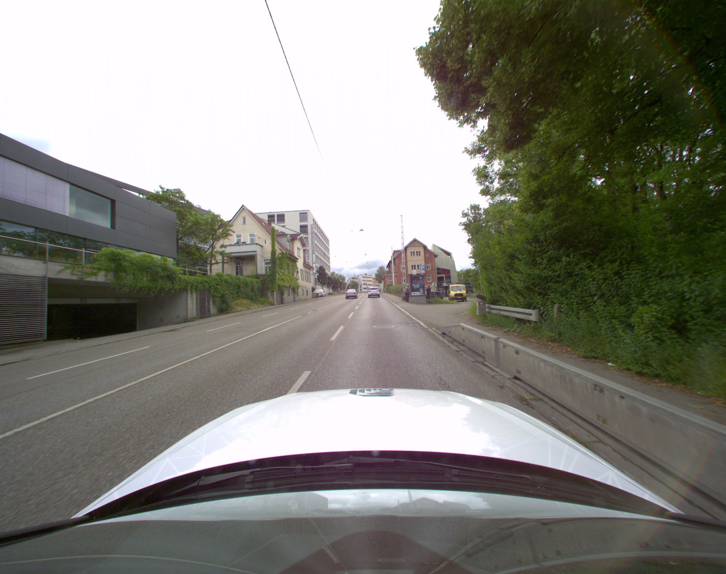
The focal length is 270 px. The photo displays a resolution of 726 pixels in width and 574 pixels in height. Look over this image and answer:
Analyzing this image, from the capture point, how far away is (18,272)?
400 inches

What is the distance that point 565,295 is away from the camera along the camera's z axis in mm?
7021

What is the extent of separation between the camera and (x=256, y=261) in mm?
35166

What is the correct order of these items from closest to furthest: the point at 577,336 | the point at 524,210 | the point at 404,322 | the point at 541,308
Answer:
the point at 577,336 → the point at 524,210 → the point at 541,308 → the point at 404,322

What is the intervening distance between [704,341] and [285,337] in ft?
29.6

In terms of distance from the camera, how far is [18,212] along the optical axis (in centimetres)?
1399

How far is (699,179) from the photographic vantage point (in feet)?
16.4

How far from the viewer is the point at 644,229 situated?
788cm

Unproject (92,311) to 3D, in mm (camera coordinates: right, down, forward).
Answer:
(-26603, 2512, 26235)

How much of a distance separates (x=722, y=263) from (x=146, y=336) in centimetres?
1899

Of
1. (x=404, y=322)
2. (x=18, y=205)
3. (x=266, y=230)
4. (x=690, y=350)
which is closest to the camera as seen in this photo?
(x=690, y=350)

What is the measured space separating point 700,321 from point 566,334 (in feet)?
6.70

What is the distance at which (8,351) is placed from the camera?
31.2 feet

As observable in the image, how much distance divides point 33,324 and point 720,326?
63.6ft

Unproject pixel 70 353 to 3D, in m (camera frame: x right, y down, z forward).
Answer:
(-9.44, 2.14, 8.61)

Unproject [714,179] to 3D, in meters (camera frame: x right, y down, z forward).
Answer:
(5.66, -1.71, 4.43)

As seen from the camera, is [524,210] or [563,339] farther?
[524,210]

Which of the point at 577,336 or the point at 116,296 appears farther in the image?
the point at 116,296

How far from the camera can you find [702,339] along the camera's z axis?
402cm

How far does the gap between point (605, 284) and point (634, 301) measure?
0.98 m

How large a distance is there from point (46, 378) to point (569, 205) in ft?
41.8

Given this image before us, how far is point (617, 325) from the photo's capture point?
210 inches
